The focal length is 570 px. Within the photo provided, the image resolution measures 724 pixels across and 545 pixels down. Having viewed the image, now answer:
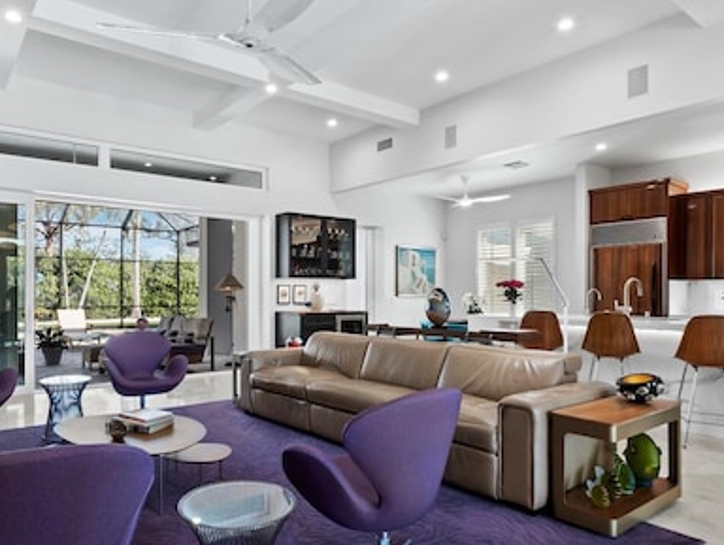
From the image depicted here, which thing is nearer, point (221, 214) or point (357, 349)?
point (357, 349)

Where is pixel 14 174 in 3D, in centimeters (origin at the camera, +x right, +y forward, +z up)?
(-401, 608, 113)

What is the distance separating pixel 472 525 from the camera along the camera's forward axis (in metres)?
3.06

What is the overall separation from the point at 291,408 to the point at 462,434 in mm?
1891

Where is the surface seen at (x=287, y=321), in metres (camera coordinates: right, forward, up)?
(-1.19, 8.64, -0.77)

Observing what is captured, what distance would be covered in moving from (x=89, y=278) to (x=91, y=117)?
225 inches

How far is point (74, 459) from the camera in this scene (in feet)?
4.13

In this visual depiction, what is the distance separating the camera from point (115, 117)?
6898 mm

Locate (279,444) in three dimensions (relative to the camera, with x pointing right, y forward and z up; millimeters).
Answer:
(-678, 4456, -1384)

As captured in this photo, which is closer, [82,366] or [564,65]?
[564,65]

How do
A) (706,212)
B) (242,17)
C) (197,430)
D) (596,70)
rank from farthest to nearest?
(706,212)
(596,70)
(242,17)
(197,430)

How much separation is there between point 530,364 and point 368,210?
621 cm

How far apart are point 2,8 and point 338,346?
3999 millimetres

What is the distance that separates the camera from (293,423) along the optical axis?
16.0 ft

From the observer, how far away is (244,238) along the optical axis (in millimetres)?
9025

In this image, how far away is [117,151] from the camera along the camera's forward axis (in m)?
7.05

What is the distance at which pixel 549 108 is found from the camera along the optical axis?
6.37 m

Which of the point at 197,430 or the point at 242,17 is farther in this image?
the point at 242,17

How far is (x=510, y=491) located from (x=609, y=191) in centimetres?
587

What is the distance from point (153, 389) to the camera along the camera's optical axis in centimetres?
477

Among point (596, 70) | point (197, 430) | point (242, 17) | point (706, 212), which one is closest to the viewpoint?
point (197, 430)

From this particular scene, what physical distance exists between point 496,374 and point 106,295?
9918 mm

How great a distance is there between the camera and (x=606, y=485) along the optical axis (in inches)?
128
